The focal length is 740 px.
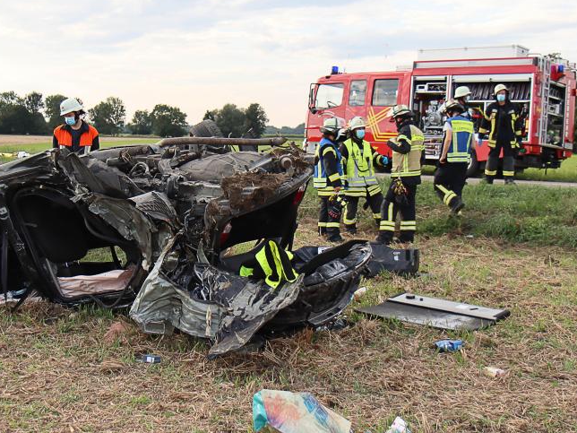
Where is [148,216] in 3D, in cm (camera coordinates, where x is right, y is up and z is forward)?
(-81, 0, 422)

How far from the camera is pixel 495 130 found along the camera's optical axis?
1227 cm

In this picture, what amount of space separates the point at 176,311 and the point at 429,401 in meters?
1.43

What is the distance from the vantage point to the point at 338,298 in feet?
14.3

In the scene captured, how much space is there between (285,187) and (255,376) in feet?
3.43

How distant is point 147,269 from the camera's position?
14.4 ft

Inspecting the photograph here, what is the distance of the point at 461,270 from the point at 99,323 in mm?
3535

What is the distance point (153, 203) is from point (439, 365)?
1.84m

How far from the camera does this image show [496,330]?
4803mm

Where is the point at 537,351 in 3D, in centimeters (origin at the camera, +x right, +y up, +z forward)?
(146, -80, 443)

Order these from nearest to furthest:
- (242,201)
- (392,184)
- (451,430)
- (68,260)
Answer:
(451,430) < (242,201) < (68,260) < (392,184)

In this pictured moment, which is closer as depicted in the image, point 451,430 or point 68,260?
point 451,430

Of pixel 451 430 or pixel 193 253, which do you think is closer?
pixel 451 430

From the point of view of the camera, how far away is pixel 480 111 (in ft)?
43.6

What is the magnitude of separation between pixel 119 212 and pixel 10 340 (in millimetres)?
1014

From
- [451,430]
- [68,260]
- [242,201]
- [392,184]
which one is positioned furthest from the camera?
[392,184]

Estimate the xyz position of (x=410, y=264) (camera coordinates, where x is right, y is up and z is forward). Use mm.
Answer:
(1067, -415, 6514)

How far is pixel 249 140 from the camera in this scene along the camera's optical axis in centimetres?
503

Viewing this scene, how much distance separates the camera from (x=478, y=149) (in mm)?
14172

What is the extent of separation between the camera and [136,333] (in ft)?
14.5

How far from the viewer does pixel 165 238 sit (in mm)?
4219

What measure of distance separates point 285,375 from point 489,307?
2022mm

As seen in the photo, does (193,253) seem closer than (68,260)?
Yes
